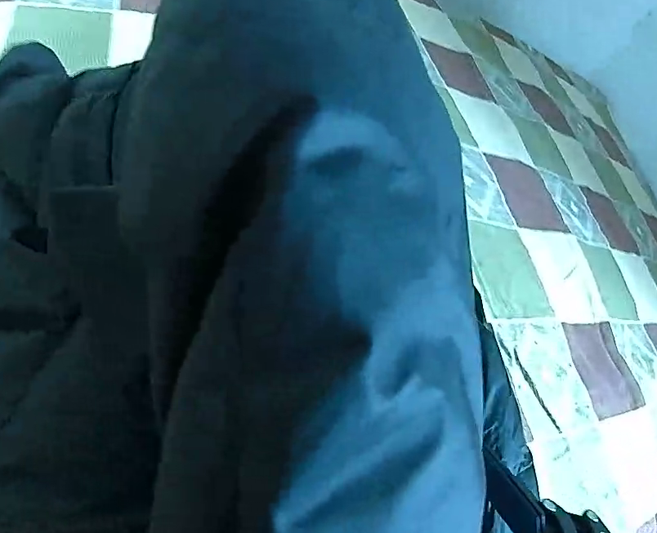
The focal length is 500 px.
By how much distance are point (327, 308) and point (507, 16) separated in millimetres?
956

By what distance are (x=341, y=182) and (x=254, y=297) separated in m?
0.02

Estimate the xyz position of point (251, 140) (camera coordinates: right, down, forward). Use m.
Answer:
(-0.012, -0.020, 0.077)

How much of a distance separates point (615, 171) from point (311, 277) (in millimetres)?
1007

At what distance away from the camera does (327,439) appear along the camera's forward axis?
0.06 metres

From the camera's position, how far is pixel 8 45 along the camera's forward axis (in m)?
0.32

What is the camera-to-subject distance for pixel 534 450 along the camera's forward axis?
15.20 inches

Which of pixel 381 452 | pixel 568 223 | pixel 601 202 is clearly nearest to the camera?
pixel 381 452

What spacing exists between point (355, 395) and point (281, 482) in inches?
0.59

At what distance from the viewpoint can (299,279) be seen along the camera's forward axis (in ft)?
0.23

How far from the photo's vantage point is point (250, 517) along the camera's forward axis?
0.184 feet

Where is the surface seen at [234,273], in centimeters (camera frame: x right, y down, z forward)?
(-1.4, 0.1, 7.1)

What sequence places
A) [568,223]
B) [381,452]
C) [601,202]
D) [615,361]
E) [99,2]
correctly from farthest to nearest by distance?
[601,202], [568,223], [615,361], [99,2], [381,452]

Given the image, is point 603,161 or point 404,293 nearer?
point 404,293

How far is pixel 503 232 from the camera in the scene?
53.0cm

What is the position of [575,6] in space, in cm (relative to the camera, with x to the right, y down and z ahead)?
(49.2, -53.2, 80.6)

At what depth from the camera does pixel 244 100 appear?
78 mm

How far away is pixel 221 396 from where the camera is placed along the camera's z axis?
0.07 meters

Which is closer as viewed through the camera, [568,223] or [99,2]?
[99,2]

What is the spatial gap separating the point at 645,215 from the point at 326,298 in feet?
3.34

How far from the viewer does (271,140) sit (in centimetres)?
7.6

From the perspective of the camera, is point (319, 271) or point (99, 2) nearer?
point (319, 271)
